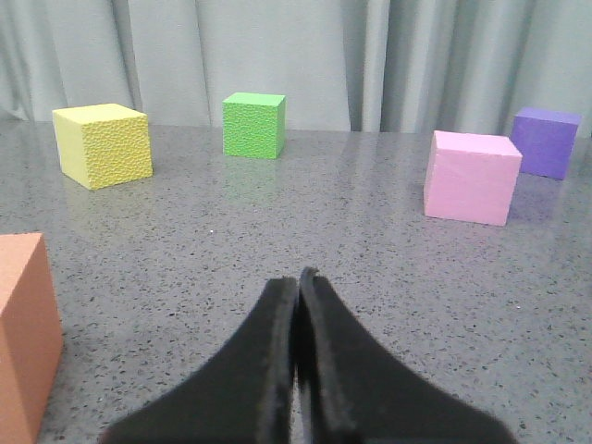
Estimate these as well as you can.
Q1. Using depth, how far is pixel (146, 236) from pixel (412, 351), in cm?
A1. 19.9cm

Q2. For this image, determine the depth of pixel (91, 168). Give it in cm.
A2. 39.5cm

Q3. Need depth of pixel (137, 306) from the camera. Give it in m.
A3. 0.252m

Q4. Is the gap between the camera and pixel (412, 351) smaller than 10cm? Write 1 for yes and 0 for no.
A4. 0

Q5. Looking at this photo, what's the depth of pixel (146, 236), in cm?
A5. 32.7cm

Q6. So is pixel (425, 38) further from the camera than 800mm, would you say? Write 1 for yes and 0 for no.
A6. 0

